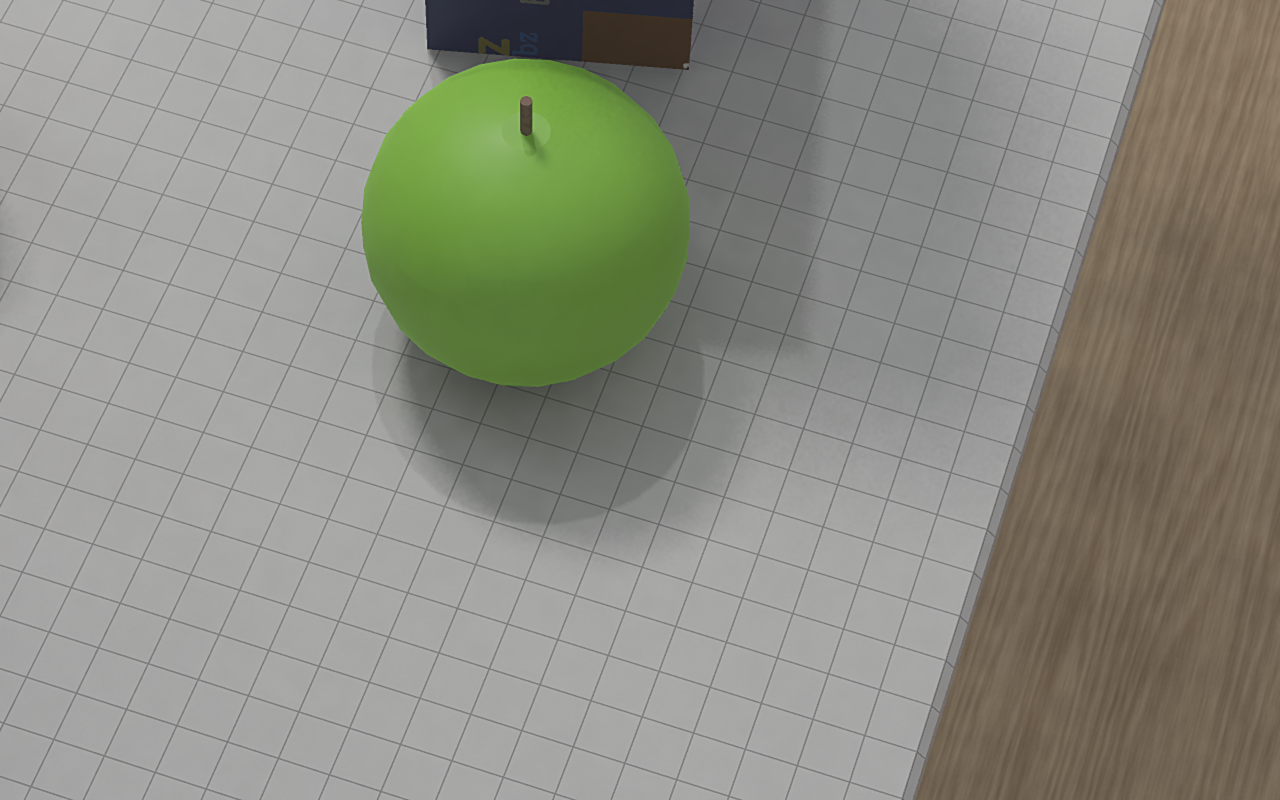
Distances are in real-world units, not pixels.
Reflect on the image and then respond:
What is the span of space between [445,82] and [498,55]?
0.249ft

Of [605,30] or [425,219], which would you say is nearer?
[425,219]

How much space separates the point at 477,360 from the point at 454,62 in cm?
10.9

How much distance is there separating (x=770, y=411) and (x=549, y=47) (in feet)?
0.361

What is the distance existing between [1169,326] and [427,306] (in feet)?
3.232

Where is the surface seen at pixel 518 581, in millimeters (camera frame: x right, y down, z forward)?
(-26, 39, 657)

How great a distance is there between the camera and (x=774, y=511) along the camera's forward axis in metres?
0.668

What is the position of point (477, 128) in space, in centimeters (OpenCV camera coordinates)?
(-3.4, -5.7, 64.0)

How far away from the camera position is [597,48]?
2.386 ft

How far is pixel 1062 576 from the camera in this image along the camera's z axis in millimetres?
1496

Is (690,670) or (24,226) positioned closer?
(690,670)

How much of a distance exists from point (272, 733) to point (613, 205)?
130 millimetres

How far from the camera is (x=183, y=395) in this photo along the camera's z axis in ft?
2.228

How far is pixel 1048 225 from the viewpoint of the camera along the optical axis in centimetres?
71.1

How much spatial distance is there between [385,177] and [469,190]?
0.023 m

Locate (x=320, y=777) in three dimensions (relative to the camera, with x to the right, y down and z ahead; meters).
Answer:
(-0.066, 0.077, 0.631)

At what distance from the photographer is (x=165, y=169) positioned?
2.336ft

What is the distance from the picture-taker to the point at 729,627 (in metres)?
0.652

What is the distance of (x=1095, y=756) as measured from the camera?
4.740 ft

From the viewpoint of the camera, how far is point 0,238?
2.298ft
